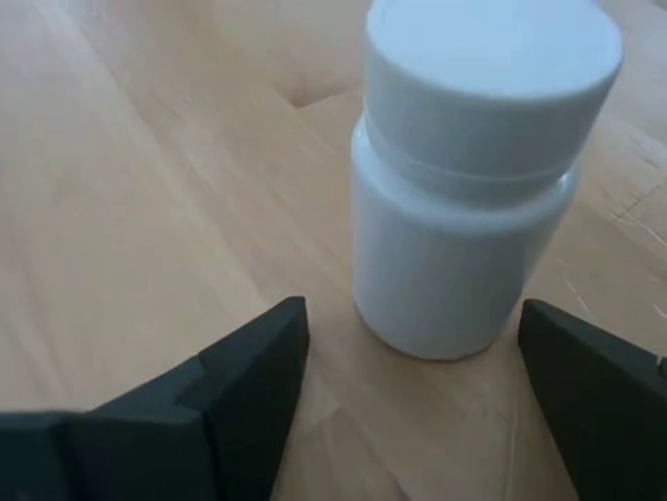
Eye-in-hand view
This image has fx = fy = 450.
Q: Give me the range from the camera to the point at (x=305, y=476).
A) 19.4 cm
B) 40.0 cm
C) 82.6 cm
D) 9.4 cm
A: D
Q: nearer the camera? the point at (x=217, y=166) or the point at (x=603, y=231)
A) the point at (x=603, y=231)
B) the point at (x=217, y=166)
A: A
Q: What's the distance to the point at (x=291, y=80) from the camera position?
A) 41.0 cm
B) 4.2 cm
C) 9.0 cm
D) 19.3 cm
A: D
Q: Which has the larger depth value, the point at (x=634, y=123) or the point at (x=192, y=397)?
A) the point at (x=192, y=397)
B) the point at (x=634, y=123)
A: B
Q: camera to the point at (x=20, y=159) distance pls
A) 8.2 cm
B) 16.7 cm
C) 23.8 cm
D) 11.7 cm
A: B
Q: How far off is the point at (x=603, y=231) from the point at (x=217, y=166)?
A) 24.6 cm
B) 6.6 cm
C) 3.4 cm
D) 12.7 cm
A: D
Q: Distance between the point at (x=20, y=159) and the point at (x=305, y=476) please
A) 31.6 cm
B) 14.7 cm
A: B
